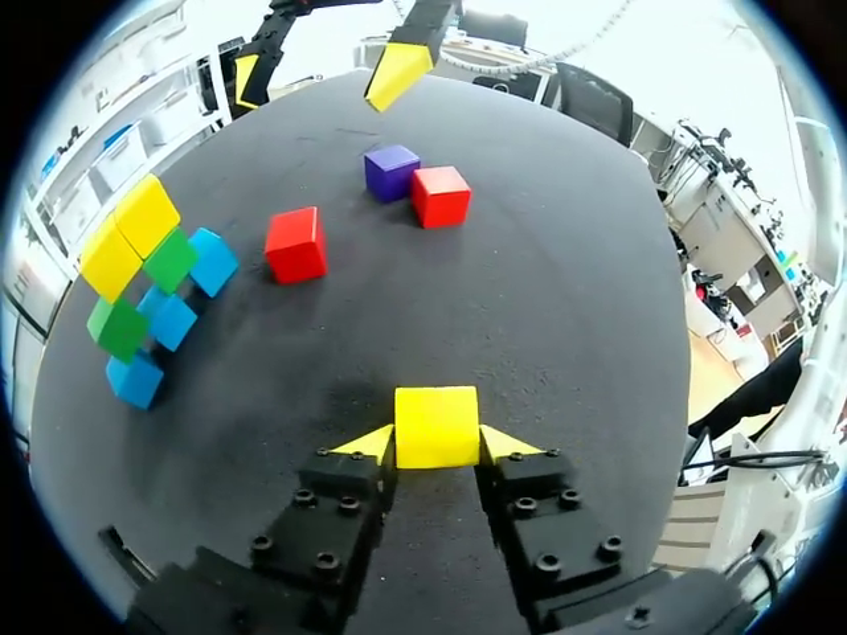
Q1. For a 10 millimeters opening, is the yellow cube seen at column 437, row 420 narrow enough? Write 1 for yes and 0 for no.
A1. 0

